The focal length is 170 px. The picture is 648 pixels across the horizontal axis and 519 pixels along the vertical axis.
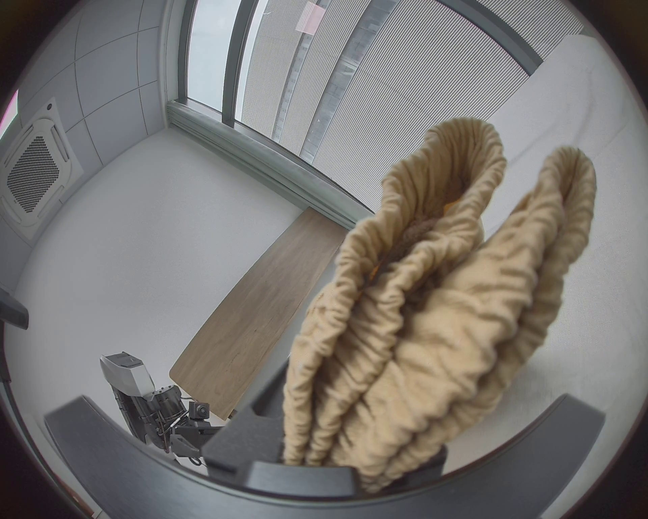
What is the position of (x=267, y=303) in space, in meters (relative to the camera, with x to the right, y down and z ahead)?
(-0.326, 0.245, 0.980)

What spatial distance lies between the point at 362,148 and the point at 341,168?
22.8cm

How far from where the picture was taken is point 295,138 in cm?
114.4

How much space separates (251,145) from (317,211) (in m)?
0.729

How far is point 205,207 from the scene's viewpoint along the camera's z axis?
110.5 cm

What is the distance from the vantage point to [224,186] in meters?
1.233

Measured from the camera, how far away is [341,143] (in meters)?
1.025

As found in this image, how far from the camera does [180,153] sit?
118.2 centimetres

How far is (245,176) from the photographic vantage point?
1351mm

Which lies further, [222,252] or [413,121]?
[222,252]

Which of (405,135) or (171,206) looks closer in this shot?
(405,135)

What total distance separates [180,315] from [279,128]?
4.748 feet

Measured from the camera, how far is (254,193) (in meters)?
1.317

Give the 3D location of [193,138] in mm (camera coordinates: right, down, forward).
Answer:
(-1320, -1244, 1283)

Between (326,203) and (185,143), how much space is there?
1572 mm

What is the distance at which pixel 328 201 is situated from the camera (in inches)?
48.54

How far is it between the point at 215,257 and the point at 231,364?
646 mm

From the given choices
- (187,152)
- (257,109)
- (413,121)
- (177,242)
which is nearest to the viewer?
(413,121)

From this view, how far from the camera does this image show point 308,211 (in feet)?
4.477

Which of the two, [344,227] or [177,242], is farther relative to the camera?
[344,227]

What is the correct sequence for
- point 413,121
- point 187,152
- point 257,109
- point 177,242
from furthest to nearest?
point 187,152, point 257,109, point 177,242, point 413,121

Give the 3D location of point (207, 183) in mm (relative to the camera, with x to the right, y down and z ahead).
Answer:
(-935, -620, 1182)

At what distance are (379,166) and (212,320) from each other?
53.63 inches
